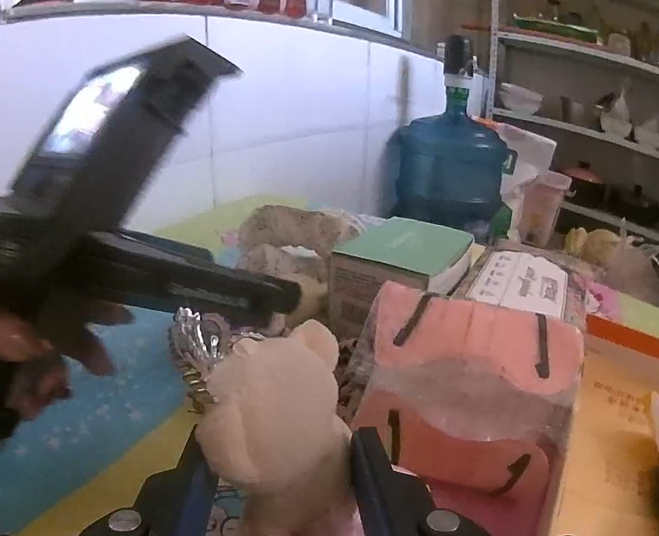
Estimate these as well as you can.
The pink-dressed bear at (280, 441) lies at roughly 3.8 in from the camera.
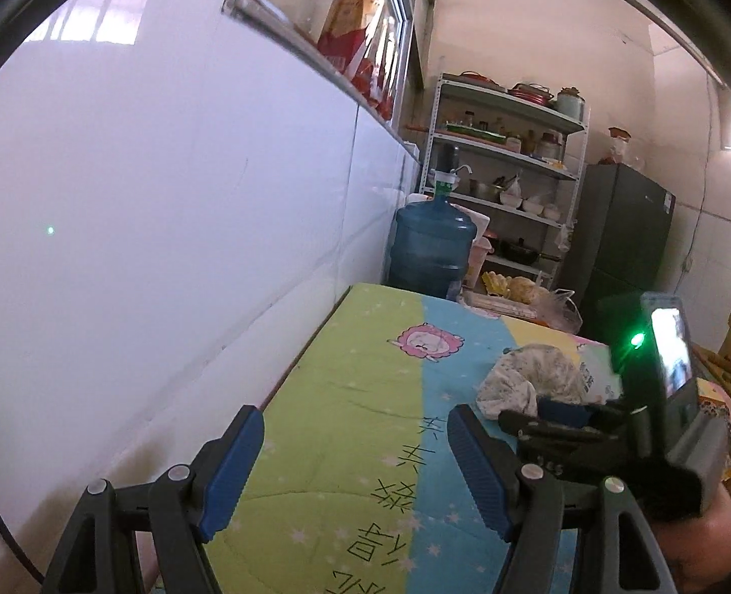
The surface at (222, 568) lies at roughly 3.9 in from the camera.
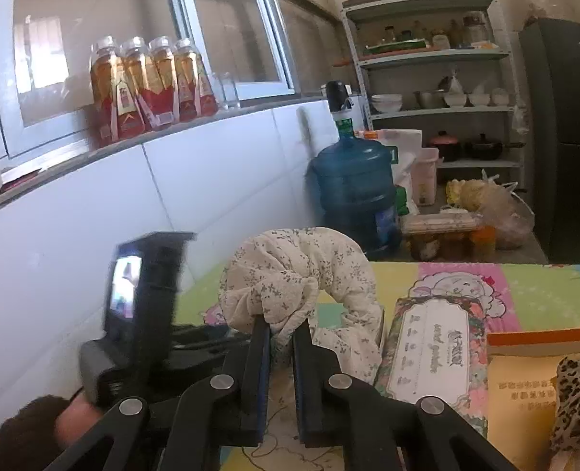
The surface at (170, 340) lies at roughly 6.7 in from the camera.
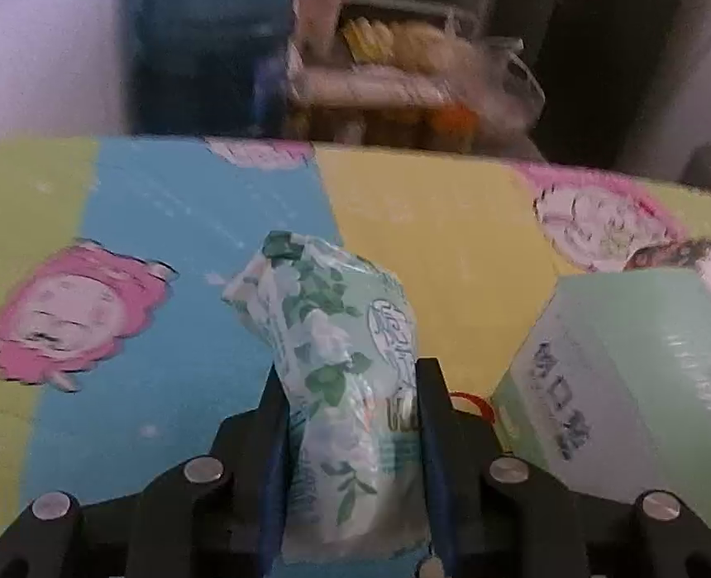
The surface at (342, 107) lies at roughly 31.4 in from the camera.
